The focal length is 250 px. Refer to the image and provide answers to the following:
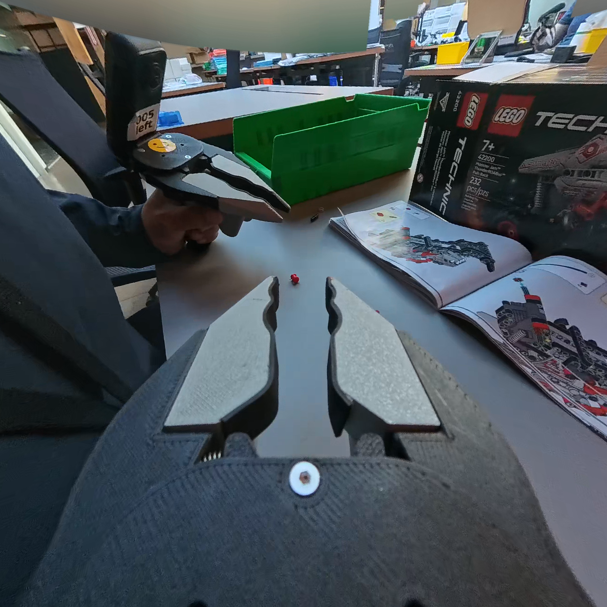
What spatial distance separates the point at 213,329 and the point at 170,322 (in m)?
0.189

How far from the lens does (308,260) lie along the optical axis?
307mm

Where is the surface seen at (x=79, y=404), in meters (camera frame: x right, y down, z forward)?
(-0.162, 0.073, 0.185)

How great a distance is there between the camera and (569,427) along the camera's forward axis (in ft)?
0.509

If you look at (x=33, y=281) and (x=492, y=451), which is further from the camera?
(x=33, y=281)

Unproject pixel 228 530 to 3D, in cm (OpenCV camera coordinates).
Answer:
(-1.3, 3.8, 4.3)

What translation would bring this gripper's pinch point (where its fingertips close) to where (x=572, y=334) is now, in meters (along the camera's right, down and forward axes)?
(0.202, 0.037, 0.038)

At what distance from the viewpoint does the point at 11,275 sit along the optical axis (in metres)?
0.142

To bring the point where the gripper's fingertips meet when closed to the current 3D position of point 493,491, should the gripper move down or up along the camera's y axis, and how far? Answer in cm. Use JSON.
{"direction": "down", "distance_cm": 5.2}

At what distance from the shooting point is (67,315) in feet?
0.556

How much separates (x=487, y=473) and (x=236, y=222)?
0.915ft

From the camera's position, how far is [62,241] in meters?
0.190

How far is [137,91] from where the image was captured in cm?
21.4

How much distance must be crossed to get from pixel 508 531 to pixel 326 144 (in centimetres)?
42.9

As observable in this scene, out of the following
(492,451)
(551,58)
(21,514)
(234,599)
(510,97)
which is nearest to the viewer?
(234,599)

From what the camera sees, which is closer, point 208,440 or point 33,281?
point 208,440

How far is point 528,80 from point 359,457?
0.337m

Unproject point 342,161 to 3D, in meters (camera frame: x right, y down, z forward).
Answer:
(0.063, -0.228, 0.410)

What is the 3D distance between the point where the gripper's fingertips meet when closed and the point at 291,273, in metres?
0.142

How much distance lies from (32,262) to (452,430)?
0.231 m

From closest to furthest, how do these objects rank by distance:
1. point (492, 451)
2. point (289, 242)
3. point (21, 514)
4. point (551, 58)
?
point (492, 451) < point (21, 514) < point (289, 242) < point (551, 58)

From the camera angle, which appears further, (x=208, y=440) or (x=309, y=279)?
(x=309, y=279)

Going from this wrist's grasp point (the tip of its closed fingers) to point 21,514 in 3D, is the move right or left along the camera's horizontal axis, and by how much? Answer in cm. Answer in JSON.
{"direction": "left", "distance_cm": 15.4}

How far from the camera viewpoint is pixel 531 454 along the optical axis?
148 millimetres

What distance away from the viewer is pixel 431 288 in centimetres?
23.3

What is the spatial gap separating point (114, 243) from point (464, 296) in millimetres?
401

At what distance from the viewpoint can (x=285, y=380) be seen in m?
0.197
